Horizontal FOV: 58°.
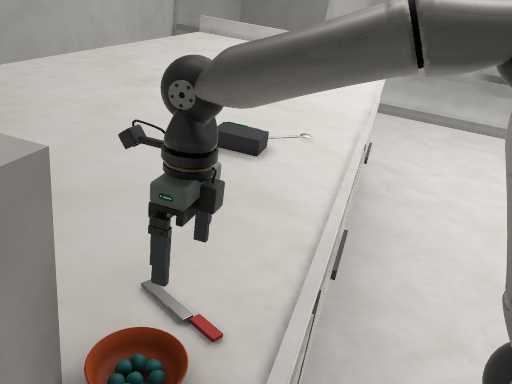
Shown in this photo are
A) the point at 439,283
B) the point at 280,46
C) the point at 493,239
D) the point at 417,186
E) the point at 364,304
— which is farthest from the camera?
the point at 417,186

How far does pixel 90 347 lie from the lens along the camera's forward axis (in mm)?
666

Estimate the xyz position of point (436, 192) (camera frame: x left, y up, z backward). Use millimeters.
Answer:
(-1431, -4, -3672)

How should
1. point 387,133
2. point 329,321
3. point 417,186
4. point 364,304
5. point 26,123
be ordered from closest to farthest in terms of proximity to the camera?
point 26,123 → point 329,321 → point 364,304 → point 417,186 → point 387,133

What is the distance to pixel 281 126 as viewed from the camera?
1.776 meters

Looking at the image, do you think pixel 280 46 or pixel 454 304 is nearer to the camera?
pixel 280 46

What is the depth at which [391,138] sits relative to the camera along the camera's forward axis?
4862 mm

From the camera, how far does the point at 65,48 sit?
169.89 inches

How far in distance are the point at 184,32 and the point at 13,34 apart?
9.220 ft

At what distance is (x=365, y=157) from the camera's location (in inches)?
108.47

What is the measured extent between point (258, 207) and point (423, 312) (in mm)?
1478

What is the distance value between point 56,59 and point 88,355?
2.028 m

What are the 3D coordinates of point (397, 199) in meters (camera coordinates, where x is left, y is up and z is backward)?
(-1.051, -0.056, -3.440)

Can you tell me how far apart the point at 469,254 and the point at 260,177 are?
2047 millimetres

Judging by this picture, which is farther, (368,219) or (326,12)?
(326,12)

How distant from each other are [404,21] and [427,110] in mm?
5635

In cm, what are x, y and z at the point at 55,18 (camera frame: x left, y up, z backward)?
(177.3, 153.4, -409.6)

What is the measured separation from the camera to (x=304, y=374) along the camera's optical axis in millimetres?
1791

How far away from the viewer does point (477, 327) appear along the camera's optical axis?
86.64 inches

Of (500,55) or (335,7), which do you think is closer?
(500,55)

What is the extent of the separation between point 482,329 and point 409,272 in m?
0.475

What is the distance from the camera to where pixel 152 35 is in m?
5.762

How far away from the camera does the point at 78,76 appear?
79.98 inches
